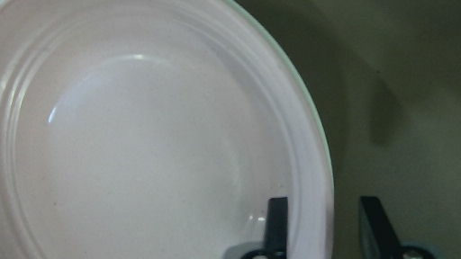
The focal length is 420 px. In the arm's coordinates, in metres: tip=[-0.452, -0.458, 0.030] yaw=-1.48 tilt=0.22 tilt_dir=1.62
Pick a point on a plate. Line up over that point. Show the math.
Plate: at (158, 116)
Going straight down, the gripper lands at: (327, 209)
Offset right in the picture ≈ -0.085 m
Offset up in the picture ≈ 0.033 m
Picture right, in the arm's axes = (cos(yaw), sin(yaw)) = (cos(-1.48), sin(-1.48)) = (0.091, -0.996)
Picture up, in the arm's axes = (-sin(yaw), cos(yaw)) = (0.996, 0.091)
Move = offset right × picture right + offset up × picture up = -0.085 × (0.091, -0.996) + 0.033 × (0.996, 0.091) = (0.025, 0.088) m
Goal = tip + move = (-0.452, -0.458) + (0.025, 0.088) = (-0.427, -0.370) m
Distance to move = √(0.025² + 0.088²) = 0.091 m
Lined up to begin with (within 0.02 m)? 0.091 ≥ 0.02, so no
